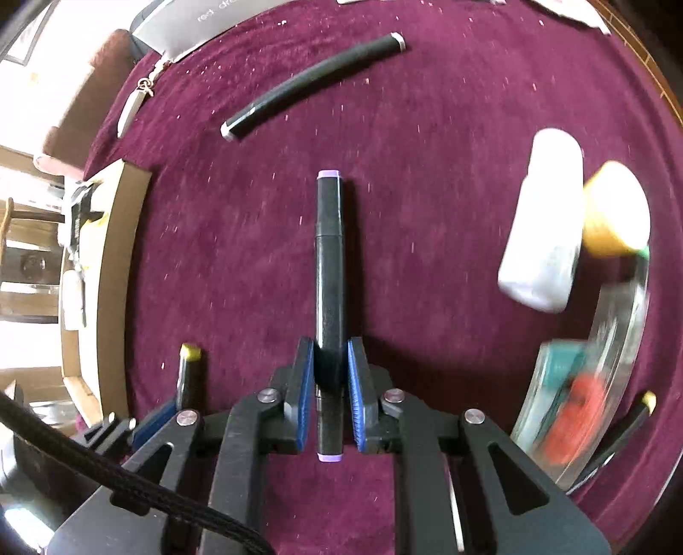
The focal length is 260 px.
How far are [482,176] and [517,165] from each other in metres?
0.023

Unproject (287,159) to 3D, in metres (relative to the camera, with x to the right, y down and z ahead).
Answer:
(-0.026, -0.074, 0.147)

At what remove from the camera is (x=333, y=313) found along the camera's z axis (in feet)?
0.385

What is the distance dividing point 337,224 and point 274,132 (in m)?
0.089

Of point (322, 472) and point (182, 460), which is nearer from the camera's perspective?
point (182, 460)

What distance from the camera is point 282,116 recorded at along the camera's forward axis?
0.152 meters

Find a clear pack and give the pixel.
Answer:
[598,341]

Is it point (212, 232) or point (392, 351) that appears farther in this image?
point (212, 232)

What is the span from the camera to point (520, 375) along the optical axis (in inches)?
3.78

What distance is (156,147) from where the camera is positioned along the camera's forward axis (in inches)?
8.24

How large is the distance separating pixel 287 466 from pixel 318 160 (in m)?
0.189

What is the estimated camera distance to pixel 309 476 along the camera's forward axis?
0.425 feet

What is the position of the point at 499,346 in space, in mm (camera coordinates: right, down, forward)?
(79, 30, 102)

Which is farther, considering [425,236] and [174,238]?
[174,238]

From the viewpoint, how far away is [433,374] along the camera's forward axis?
112 mm

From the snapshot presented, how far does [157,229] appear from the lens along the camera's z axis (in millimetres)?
191

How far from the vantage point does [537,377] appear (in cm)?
8.7

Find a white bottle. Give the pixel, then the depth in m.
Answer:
[542,222], 0.071 m

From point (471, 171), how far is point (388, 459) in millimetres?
157
